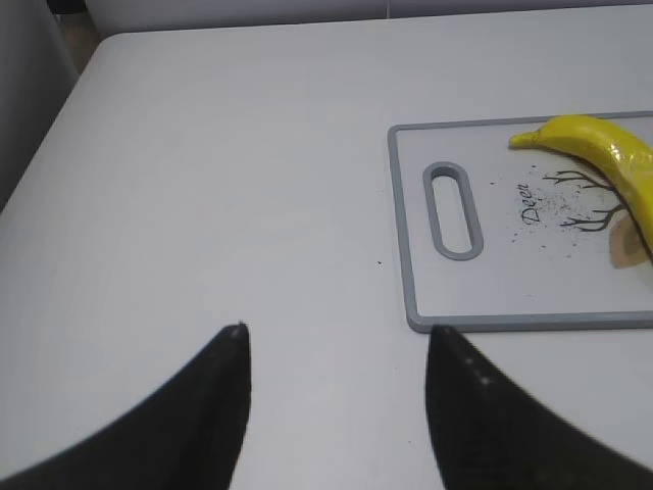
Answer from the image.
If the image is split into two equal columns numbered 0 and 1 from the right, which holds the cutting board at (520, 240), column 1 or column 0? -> Column 0.
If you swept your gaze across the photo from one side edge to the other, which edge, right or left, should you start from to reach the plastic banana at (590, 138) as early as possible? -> Right.
